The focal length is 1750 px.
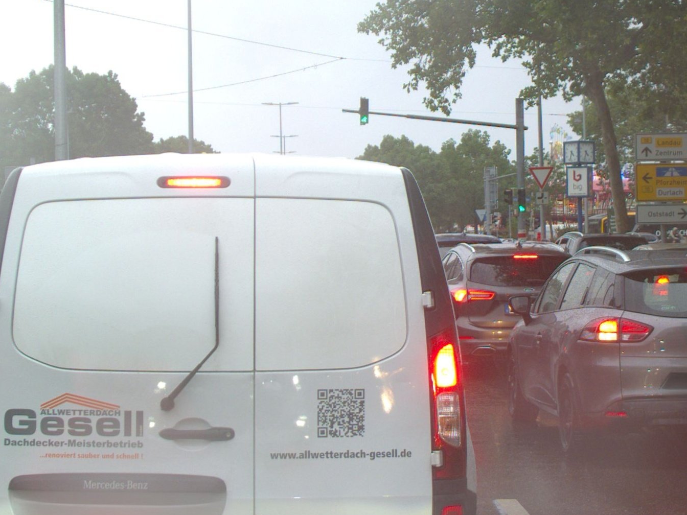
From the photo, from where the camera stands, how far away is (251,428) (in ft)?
18.0

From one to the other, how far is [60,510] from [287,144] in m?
1.35

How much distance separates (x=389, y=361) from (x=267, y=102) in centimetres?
89

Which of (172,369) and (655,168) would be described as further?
(655,168)

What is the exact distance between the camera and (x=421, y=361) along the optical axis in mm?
5524

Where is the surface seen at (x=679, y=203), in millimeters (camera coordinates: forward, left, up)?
(43644, -8321, 1344)

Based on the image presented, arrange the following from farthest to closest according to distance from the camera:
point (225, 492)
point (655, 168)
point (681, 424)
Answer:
point (655, 168) → point (681, 424) → point (225, 492)

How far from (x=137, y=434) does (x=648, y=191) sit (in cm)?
3894

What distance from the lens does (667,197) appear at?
43641 millimetres

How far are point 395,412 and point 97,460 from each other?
3.10 feet

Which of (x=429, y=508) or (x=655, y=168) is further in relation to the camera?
(x=655, y=168)

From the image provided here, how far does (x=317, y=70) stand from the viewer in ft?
17.9

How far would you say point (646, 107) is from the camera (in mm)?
43689

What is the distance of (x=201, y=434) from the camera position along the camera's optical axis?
5476 mm

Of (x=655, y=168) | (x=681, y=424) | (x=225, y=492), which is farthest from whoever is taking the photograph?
(x=655, y=168)

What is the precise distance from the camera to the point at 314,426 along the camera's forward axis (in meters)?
5.49

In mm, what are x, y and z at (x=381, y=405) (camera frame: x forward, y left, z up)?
(5502, -117, -463)

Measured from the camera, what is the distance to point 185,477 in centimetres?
545

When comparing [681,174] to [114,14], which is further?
[681,174]

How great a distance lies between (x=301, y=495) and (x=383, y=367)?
48 centimetres

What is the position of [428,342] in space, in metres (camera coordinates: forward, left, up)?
(5.53, -0.27, -0.26)

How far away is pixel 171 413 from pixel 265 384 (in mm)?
306

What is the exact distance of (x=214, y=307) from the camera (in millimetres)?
5490
